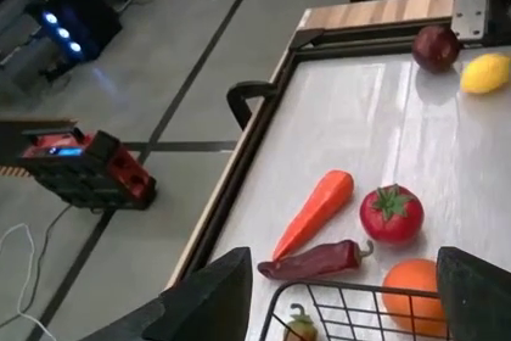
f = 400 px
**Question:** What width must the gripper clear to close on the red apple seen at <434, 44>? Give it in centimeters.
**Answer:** To grasp the red apple seen at <434, 44>, the gripper must open about 6.8 cm.

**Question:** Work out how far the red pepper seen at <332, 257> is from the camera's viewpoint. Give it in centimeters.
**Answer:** The distance between the lens and the red pepper seen at <332, 257> is 44.2 cm.

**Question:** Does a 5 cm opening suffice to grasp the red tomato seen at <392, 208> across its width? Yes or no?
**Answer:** no

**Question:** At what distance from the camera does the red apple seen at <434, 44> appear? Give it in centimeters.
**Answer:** In this image, the depth of the red apple seen at <434, 44> is roughly 58.4 cm.

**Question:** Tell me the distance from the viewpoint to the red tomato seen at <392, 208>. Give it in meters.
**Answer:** Measured from the camera, the red tomato seen at <392, 208> is 0.427 m away.

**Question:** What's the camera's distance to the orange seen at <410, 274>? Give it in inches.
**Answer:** The orange seen at <410, 274> appears at a camera distance of 14.5 in.

